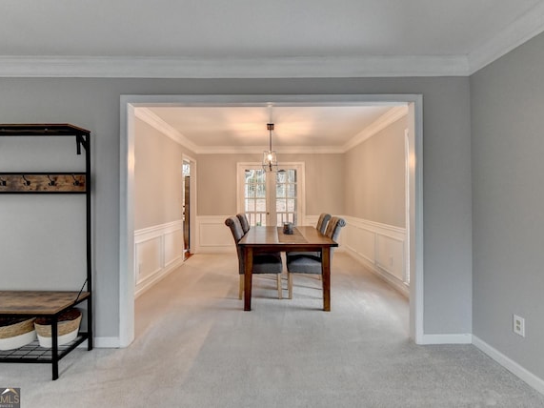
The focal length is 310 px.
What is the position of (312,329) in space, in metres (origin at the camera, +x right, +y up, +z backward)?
(0.36, -1.12, -2.82)

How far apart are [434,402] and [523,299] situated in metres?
0.88

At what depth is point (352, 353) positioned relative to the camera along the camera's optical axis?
2.39 m

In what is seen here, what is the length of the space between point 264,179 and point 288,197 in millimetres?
660

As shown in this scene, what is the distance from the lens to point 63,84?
8.13 ft

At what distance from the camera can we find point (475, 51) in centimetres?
240

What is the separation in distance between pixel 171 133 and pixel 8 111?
255cm

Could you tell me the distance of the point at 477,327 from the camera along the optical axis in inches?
98.1

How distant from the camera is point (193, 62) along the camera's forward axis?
2.49 meters

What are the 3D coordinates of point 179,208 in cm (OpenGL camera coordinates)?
(-164, -8, -552)

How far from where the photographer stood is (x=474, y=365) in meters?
2.23

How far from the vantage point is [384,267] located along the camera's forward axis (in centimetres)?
457

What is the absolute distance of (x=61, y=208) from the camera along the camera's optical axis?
248cm

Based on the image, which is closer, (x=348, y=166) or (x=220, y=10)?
(x=220, y=10)

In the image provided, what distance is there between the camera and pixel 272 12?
74.6 inches

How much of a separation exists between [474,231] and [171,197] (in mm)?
4104

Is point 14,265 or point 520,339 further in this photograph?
point 14,265

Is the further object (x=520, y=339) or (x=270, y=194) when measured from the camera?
(x=270, y=194)

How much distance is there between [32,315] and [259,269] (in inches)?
81.8

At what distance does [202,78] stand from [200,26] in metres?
0.52

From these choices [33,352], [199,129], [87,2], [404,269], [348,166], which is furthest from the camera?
[348,166]

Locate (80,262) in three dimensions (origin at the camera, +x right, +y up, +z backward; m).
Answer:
(-1.54, -0.47, -2.48)

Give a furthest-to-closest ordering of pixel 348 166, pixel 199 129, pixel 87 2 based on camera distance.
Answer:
pixel 348 166
pixel 199 129
pixel 87 2
